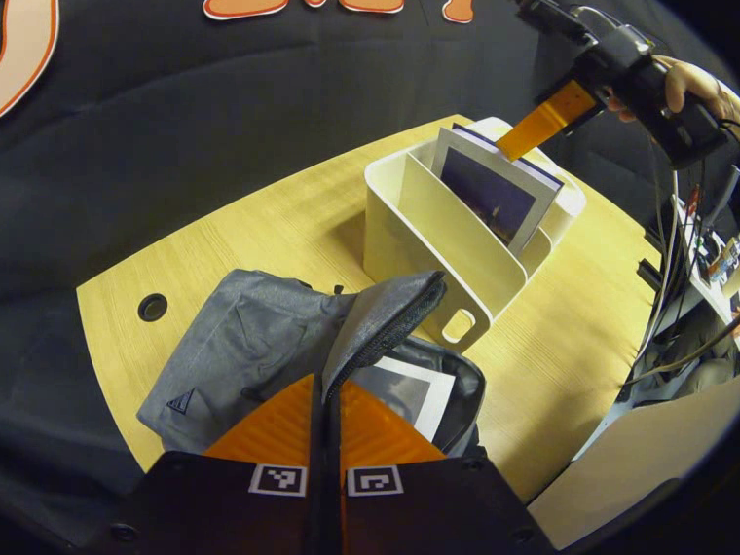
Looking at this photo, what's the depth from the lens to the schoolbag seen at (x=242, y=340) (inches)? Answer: 14.4 inches, roughly.
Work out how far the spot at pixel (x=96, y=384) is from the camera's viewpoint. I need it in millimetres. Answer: 331 millimetres, roughly.
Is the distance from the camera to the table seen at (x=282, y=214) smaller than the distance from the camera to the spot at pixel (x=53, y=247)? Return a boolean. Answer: false
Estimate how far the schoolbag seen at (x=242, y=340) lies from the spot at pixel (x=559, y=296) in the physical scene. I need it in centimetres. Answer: Roughly 52.6 centimetres in a straight line.
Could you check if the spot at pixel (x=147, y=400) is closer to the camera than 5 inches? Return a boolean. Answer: false
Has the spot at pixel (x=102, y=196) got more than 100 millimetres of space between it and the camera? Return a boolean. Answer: true
